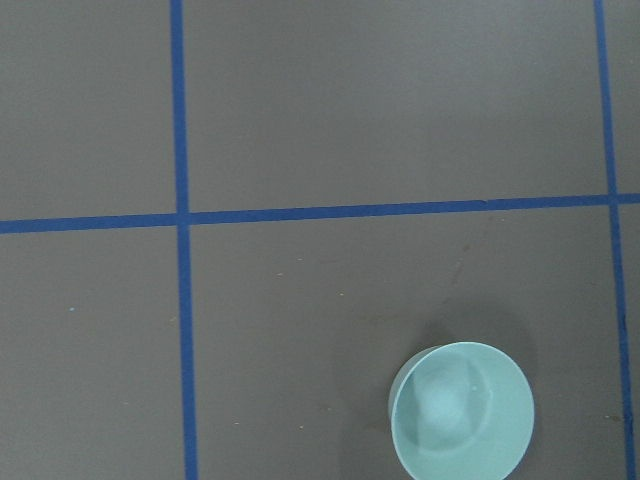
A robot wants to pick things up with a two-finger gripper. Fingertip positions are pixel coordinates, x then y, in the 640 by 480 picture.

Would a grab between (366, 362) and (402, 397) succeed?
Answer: No

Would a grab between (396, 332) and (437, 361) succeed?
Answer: Yes

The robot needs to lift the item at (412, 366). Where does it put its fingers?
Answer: [[390, 354], [416, 376]]

